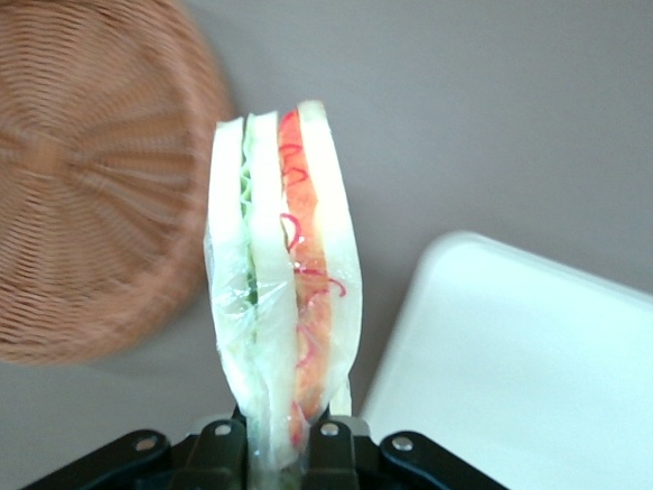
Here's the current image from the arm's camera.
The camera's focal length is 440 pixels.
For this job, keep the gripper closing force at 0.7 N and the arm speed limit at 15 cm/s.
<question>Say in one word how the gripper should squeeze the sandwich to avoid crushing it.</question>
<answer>Gently</answer>
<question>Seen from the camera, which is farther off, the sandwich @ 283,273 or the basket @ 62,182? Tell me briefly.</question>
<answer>The farther one is the basket.</answer>
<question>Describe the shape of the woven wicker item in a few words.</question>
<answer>Round</answer>
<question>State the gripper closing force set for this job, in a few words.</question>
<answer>0.7 N</answer>
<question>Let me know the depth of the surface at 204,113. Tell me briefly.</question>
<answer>The camera is 0.274 m from the surface at 204,113.</answer>
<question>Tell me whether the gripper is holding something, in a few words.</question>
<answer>Yes, it is.</answer>
